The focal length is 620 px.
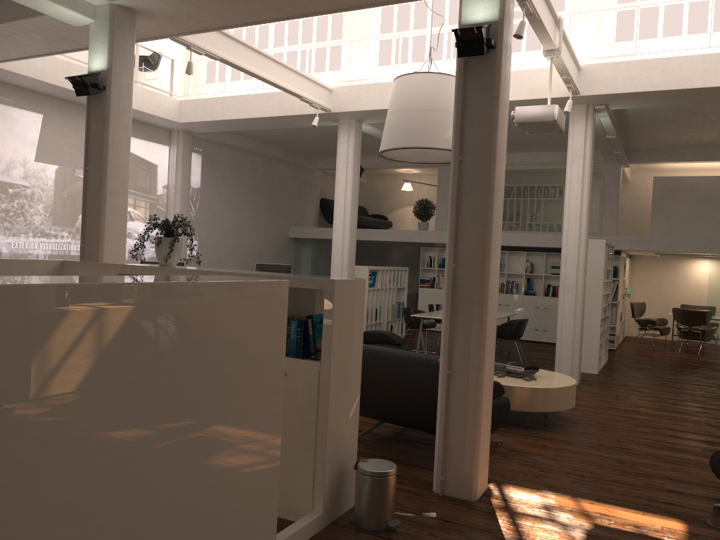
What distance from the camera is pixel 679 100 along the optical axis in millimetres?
10432

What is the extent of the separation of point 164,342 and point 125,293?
14.7 inches

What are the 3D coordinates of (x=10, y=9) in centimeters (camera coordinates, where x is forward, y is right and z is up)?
(835, -469, 349)

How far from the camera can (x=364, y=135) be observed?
16.5 meters

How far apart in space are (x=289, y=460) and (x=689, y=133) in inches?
522

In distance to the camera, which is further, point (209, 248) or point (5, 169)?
point (209, 248)

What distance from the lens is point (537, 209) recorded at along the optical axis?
1785 centimetres

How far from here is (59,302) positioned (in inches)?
103

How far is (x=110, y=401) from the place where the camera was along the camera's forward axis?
2887mm

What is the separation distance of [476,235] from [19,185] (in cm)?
1008

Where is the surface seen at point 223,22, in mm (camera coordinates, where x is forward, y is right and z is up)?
(7948, -1734, 3159)

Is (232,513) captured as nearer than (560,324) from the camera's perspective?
Yes

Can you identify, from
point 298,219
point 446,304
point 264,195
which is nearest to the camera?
point 446,304

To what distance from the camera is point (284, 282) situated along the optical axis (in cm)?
412

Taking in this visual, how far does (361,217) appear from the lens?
2133cm

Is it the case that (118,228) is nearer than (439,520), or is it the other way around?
(439,520)

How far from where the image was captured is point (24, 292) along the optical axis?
248 cm

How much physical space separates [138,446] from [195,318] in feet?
2.34

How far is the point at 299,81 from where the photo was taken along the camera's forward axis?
11.6m

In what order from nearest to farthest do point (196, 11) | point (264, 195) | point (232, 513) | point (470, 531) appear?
point (232, 513), point (470, 531), point (196, 11), point (264, 195)

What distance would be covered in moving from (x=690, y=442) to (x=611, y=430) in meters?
0.92

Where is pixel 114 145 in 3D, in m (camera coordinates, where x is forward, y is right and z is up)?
(7.64, -3.01, 1.52)

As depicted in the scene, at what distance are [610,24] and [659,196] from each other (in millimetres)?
6993
